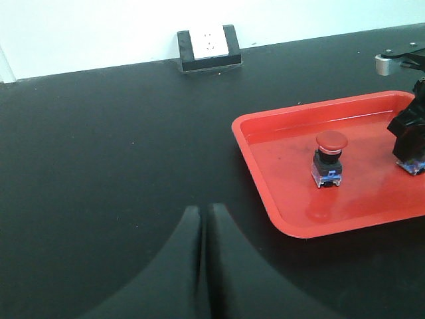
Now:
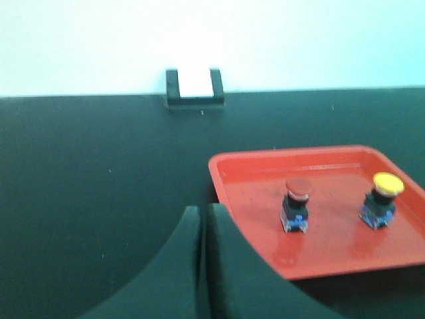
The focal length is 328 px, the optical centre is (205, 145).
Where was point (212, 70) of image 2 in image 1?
[225, 26]
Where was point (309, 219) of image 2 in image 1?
[343, 172]
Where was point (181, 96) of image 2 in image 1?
[196, 57]
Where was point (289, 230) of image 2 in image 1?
[322, 186]
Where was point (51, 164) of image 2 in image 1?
[74, 141]
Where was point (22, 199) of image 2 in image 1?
[51, 178]
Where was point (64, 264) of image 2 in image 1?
[100, 236]
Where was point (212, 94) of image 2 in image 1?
[227, 52]
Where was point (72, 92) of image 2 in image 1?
[85, 66]
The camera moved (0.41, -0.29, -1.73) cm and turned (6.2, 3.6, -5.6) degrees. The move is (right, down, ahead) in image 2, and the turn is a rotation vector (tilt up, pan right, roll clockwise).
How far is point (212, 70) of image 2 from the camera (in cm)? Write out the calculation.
Same point in image 1: (225, 26)
Lens distortion: small
Without the rotation = (225, 26) rotated by (-6.2, -3.6, 5.6) degrees = (213, 66)
Parallax in y = 66 - 70 = -4 px, too small to triangulate
Depth by eye ≈ 87.0 cm
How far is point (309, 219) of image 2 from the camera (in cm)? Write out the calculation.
Same point in image 1: (343, 172)
Lens distortion: small
Without the rotation = (343, 172) rotated by (-6.2, -3.6, 5.6) degrees = (316, 219)
Parallax in x = 316 - 309 = 7 px, too small to triangulate
Depth by eye ≈ 49.6 cm
